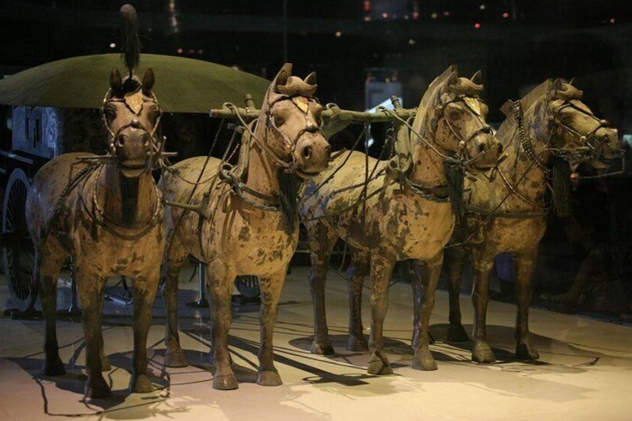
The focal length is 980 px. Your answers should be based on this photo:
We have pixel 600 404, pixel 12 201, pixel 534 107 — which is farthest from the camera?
pixel 12 201

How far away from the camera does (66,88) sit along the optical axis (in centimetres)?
832

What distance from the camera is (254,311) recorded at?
1041cm

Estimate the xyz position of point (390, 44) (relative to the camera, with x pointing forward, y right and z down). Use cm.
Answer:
(1216, 91, -205)

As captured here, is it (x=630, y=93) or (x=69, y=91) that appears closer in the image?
(x=69, y=91)

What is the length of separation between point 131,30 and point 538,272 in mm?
6706

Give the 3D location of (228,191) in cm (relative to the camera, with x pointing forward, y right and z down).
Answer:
(674, -60, -13)

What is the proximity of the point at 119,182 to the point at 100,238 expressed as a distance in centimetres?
40

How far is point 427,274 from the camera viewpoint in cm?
747

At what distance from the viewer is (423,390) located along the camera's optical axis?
6868 millimetres

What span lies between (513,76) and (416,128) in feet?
14.1

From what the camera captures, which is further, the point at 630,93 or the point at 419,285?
the point at 630,93

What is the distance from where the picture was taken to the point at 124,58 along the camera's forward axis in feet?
20.4

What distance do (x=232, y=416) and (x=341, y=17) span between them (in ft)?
23.6

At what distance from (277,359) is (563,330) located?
3056 millimetres

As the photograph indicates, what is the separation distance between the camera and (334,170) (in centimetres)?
821

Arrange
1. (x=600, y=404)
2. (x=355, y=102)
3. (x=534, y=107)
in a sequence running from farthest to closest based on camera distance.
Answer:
(x=355, y=102) > (x=534, y=107) > (x=600, y=404)

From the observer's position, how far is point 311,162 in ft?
20.5

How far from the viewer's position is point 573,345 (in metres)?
8.68

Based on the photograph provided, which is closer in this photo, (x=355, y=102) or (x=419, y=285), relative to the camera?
(x=419, y=285)

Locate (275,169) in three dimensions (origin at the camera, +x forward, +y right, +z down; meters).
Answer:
(6.67, -0.28, -0.28)

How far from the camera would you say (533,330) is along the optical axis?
370 inches

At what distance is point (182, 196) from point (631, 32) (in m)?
5.51
